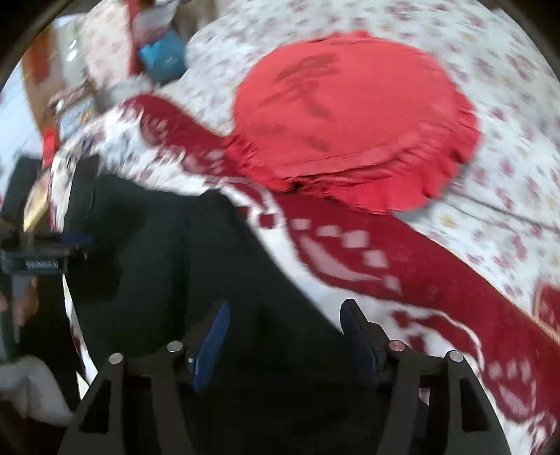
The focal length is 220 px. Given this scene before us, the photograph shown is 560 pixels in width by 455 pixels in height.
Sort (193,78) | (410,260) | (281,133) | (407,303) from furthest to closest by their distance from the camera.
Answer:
(193,78) → (281,133) → (410,260) → (407,303)

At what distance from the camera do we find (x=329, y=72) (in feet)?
0.705

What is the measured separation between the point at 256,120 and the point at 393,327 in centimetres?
31.2

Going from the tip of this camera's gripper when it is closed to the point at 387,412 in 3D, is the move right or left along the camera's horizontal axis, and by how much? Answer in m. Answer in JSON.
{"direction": "right", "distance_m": 0.029}

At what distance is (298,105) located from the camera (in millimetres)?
240

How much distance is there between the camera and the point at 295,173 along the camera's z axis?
26.4cm

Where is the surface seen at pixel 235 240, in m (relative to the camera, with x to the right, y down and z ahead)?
(-0.040, -0.007, 0.185)

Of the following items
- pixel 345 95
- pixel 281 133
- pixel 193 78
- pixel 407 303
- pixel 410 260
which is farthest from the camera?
pixel 193 78

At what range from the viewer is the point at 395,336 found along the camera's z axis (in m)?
0.141

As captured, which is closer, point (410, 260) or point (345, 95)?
point (410, 260)

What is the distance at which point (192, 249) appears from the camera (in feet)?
0.583

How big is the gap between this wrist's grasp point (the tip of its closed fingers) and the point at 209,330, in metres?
0.054

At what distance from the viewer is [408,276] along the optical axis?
6.89 inches

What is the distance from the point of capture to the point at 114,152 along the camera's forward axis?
1.193ft

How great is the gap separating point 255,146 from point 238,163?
0.037 metres

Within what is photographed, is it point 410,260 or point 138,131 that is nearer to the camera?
point 410,260

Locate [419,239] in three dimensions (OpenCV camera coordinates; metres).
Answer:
(0.155, -0.009, 0.208)

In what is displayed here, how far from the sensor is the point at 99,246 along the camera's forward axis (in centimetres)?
16.8

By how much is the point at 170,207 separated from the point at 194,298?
117 mm

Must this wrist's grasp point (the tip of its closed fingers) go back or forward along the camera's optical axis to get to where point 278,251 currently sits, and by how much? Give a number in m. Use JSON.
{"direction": "forward", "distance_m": 0.072}

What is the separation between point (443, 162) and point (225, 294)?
0.291 meters

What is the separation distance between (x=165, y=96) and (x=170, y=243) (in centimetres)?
57.9

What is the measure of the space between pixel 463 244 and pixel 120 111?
2.925 ft

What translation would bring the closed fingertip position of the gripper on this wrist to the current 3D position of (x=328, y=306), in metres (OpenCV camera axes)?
(0.035, 0.009, 0.032)

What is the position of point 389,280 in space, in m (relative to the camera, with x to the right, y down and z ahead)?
(0.094, 0.029, 0.172)

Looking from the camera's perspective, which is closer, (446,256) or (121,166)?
(446,256)

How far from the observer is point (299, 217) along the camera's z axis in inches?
8.95
